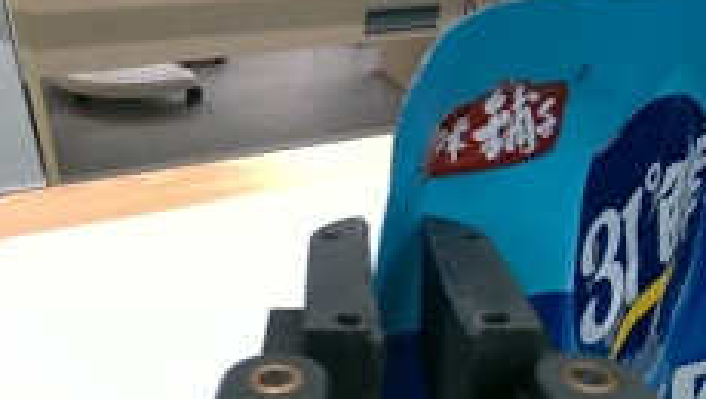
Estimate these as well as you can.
<question>How far is the point at <501, 112> from me, looking through this camera? No need to be exact. Tell me briefly.</question>
<answer>Depth: 11 centimeters.</answer>
<question>For this image, determine the depth of the point at <93, 19>. No need to be exact. Tell me briefly.</question>
<answer>It's about 140 centimeters away.</answer>
<question>Work out how far the point at <62, 29> is from the camera's viewpoint. No need to be exact. Tell me briefly.</question>
<answer>That's 138 centimeters.</answer>
<question>Is the point at <664, 333> or the point at <78, 179> the nearer one? Tell me briefly.</question>
<answer>It's the point at <664, 333>.</answer>
<question>From where this photo was taken, how far away is the point at <575, 397>? No need to be exact. Tell me briefly.</question>
<answer>It's roughly 7 centimeters from the lens.</answer>
<question>Give me the range from the camera to the point at <155, 317>. No need to be exact. Tell me briefly.</question>
<answer>40 centimeters.</answer>
<question>Judging from the image, how far is the point at <501, 112> from the point at <155, 317>? No need to be exact. Tell me briefly.</question>
<answer>Just about 34 centimeters.</answer>
